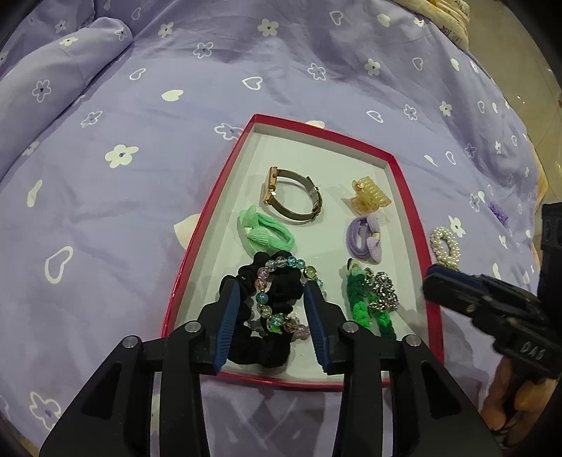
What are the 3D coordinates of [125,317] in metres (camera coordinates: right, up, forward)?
(-0.104, -0.062, 0.120)

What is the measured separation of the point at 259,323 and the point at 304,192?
0.483ft

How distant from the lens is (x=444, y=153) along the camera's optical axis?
376mm

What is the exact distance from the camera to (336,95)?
351 mm

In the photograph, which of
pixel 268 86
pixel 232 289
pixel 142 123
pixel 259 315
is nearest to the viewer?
pixel 232 289

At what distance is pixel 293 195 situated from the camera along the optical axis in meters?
0.224

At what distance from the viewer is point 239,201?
206 millimetres

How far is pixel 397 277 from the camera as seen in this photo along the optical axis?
0.188 m

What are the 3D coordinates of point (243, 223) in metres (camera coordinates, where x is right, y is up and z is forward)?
(-0.023, 0.007, 0.182)

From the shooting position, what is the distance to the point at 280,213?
20.3cm

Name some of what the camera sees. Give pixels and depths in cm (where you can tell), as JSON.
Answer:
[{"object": "gold watch", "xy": [272, 186], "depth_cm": 19.8}, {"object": "black scrunchie", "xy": [284, 291], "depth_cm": 14.4}, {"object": "red-rimmed tray", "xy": [404, 197], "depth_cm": 23.5}, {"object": "green hair tie", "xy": [263, 232]}, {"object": "bead bracelet", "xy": [261, 298]}, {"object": "purple bow tie", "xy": [365, 238]}]

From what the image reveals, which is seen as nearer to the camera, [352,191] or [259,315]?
[259,315]

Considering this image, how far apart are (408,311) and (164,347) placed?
0.201m

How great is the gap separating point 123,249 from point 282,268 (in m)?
0.132

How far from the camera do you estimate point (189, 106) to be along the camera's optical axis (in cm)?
27.1

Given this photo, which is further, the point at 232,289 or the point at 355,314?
the point at 355,314

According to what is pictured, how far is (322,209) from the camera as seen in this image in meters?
0.221

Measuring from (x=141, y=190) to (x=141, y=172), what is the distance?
0.085 ft
